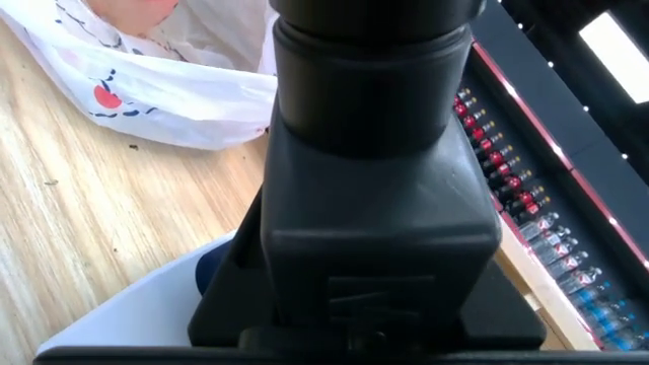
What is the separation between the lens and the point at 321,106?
5.8cm

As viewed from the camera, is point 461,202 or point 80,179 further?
point 80,179

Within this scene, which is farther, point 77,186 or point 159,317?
point 77,186

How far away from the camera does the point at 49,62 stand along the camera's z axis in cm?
17.4

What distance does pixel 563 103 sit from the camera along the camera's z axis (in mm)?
1750

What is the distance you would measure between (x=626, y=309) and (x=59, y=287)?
7.500 ft

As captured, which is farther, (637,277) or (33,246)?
(637,277)

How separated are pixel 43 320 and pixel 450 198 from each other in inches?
5.78

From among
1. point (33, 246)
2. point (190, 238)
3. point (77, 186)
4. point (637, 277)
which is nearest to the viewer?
point (33, 246)

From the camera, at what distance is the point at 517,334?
0.215 feet

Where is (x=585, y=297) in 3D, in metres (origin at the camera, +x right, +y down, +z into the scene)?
(1.334, 0.565, 1.664)

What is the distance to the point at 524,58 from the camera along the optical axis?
5.994 feet

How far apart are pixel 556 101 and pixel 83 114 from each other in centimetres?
213.4

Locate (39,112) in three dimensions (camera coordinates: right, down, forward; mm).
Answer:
(-147, -38, 171)

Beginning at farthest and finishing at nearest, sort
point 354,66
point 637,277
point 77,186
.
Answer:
point 637,277, point 77,186, point 354,66

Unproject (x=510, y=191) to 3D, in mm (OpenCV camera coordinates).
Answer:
(1019, 31, 1782)

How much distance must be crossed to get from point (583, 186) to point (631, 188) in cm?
23.7

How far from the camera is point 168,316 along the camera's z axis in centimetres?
9.6

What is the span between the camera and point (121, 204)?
17.9cm

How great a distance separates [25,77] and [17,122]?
0.118 feet

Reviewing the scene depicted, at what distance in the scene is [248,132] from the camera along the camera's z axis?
0.260 meters

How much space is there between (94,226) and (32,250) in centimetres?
2.9

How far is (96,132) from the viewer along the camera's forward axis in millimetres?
195
